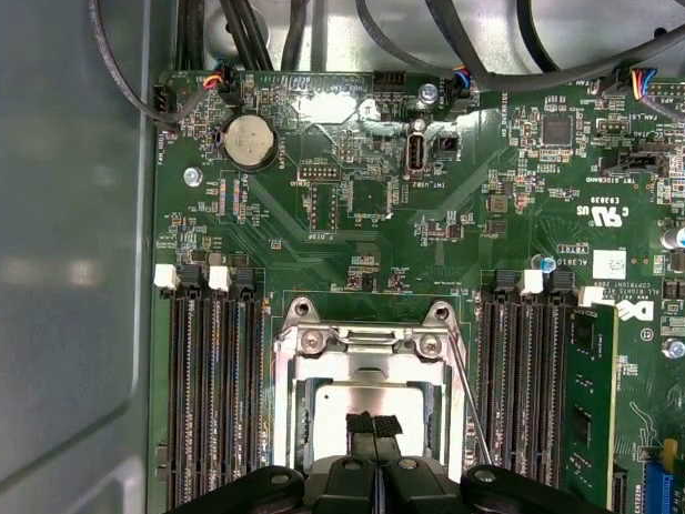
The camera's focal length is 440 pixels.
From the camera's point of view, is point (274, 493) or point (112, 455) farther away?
Point (112, 455).

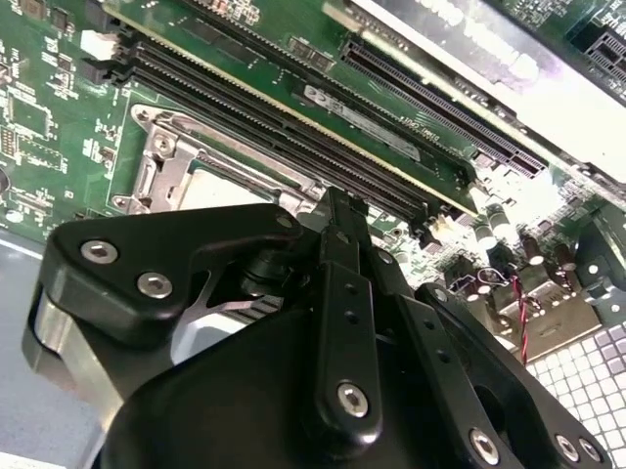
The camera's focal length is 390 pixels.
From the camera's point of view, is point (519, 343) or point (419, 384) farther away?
Point (519, 343).

